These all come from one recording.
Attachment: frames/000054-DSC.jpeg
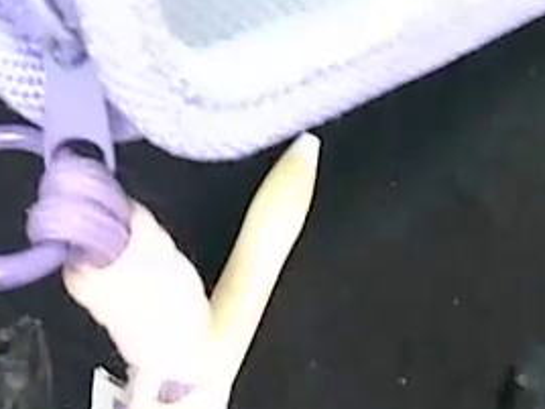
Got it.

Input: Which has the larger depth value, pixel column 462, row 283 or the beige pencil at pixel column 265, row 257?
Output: pixel column 462, row 283
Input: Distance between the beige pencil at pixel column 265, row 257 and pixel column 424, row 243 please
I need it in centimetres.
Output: 4.3
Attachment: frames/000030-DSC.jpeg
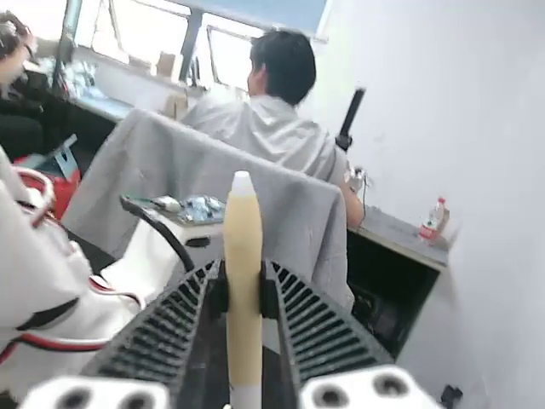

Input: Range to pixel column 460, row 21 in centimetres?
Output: 168.5
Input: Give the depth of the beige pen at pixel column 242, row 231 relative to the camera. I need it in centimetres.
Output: 12.0
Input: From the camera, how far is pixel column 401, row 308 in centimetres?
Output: 149.3
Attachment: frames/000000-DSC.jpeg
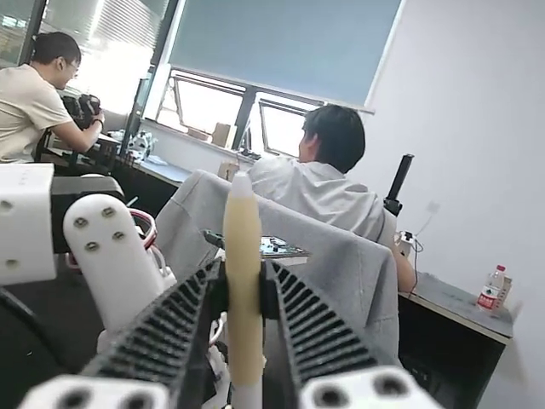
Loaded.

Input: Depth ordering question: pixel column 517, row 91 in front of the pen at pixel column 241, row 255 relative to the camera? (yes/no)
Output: no
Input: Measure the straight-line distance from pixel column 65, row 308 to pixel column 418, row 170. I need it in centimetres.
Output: 167.1
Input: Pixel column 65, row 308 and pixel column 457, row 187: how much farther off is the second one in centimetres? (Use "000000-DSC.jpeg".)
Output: 120.2
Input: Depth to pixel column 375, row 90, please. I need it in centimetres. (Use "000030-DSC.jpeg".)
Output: 181.4
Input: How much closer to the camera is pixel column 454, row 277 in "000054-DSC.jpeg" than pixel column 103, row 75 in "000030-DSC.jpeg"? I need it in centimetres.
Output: 198.7
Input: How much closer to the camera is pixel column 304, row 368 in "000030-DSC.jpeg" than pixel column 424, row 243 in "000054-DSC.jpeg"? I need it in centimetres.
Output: 13.0
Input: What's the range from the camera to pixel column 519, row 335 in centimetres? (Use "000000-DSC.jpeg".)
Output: 153.2
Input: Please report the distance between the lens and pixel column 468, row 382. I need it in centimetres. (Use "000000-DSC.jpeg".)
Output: 137.4
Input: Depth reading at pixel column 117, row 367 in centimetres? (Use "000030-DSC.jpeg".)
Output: 8.1
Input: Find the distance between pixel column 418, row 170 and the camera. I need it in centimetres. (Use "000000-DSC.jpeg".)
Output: 185.1
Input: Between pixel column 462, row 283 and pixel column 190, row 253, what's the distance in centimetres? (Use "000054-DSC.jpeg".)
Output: 6.6
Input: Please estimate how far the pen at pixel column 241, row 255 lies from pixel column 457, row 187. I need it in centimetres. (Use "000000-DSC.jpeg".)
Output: 184.8
